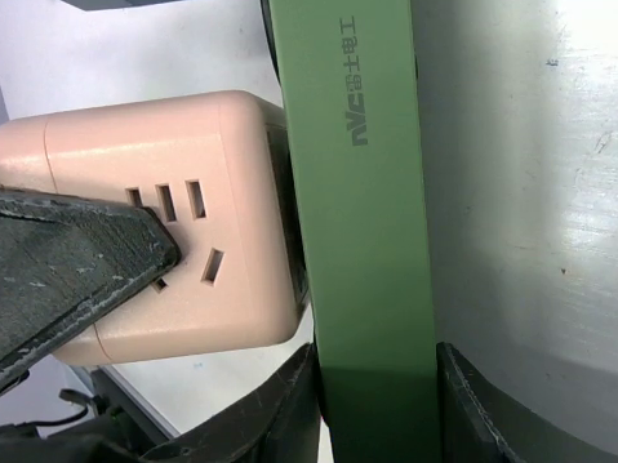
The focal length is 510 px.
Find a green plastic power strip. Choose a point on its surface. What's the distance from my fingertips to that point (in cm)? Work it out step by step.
Where the fingertips would meet: at (381, 356), depth: about 14.9 cm
Green plastic power strip: at (342, 29), depth: about 10.0 cm
Ahead = object depth - fingertip depth = 10.0 - 14.9 = -4.9 cm
Right of the fingertips: about -0.7 cm
Down from the fingertips: about -7.1 cm
Straight-line distance = sqrt(ahead^2 + right^2 + down^2) = sqrt((-4.9)^2 + (-0.7)^2 + (-7.1)^2) = 8.7 cm
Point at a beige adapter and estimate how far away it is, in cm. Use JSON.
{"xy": [201, 159], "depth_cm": 10.3}
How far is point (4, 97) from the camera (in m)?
0.533
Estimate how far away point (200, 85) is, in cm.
22.9
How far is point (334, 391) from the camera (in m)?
0.124
